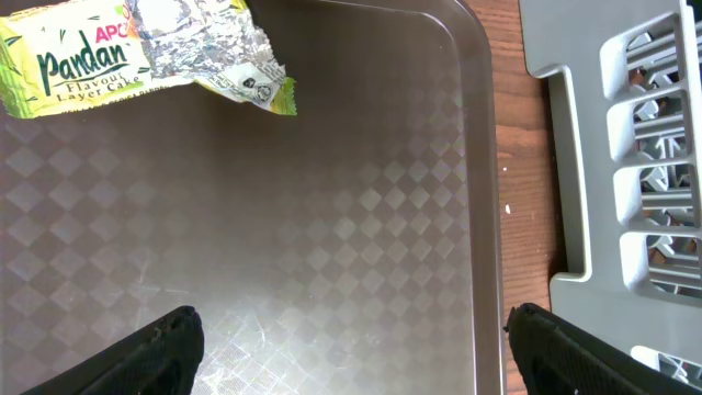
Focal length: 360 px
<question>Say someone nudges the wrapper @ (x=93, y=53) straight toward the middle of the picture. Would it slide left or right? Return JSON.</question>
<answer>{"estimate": "right"}</answer>
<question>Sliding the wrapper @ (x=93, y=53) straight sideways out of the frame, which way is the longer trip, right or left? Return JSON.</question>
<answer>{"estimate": "right"}</answer>
